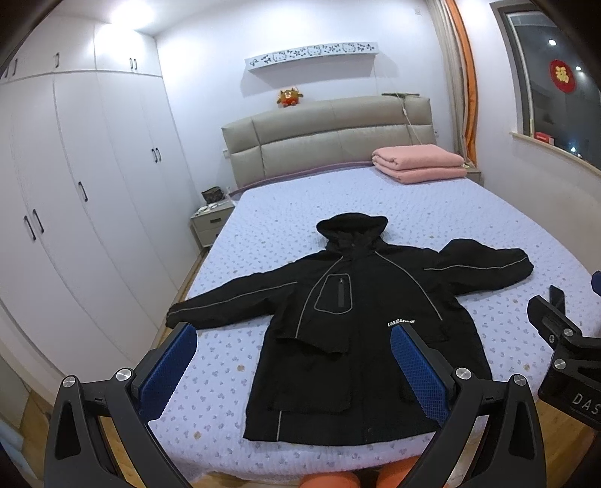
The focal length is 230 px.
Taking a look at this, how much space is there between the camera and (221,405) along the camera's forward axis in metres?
0.474

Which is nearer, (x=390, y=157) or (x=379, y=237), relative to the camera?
(x=379, y=237)

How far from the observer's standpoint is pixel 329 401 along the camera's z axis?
42.0 centimetres

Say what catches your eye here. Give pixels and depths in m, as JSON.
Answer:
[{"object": "bed", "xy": [432, 210], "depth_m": 1.076}, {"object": "nightstand", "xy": [210, 222], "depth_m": 2.197}, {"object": "black hooded jacket", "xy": [361, 319], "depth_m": 0.604}]

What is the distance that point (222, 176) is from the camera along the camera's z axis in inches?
91.16

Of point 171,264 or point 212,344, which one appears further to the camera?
point 171,264

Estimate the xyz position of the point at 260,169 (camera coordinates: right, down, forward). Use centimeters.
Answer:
(-34.0, -81.7, 203.2)

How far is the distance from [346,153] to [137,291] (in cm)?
202.9

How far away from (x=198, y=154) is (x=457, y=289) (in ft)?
8.263

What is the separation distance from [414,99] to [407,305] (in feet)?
6.871

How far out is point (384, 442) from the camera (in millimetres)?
318

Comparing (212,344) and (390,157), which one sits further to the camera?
(390,157)

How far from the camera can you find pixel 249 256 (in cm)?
104.3

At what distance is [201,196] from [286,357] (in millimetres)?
2377

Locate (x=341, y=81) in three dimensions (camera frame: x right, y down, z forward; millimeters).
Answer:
(438, -1712, 1749)

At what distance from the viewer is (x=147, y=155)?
60.76 inches

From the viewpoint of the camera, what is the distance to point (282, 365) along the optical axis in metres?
0.529

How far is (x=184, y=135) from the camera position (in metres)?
2.020
